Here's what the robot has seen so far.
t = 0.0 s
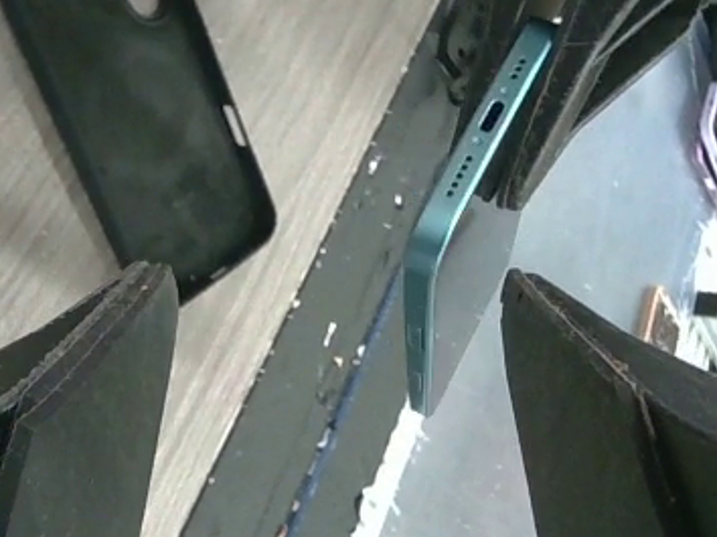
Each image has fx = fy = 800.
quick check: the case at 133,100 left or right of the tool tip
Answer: left
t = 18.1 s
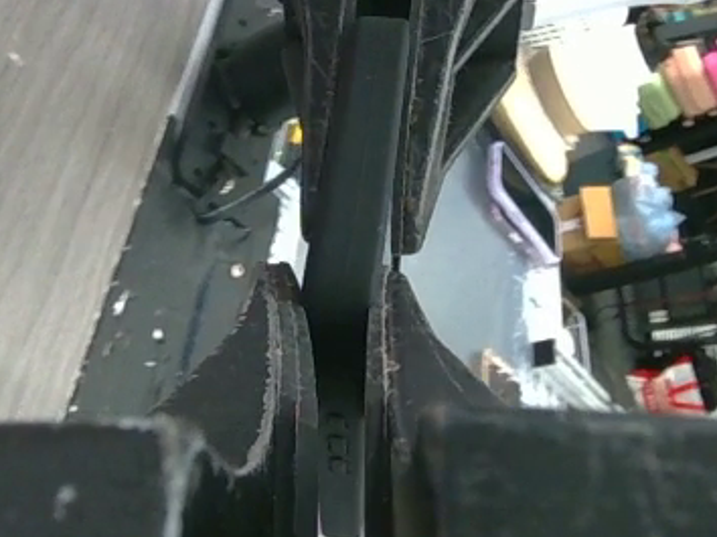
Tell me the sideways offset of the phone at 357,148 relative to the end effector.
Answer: right: 4 mm
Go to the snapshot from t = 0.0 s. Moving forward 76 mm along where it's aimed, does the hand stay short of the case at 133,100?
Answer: yes
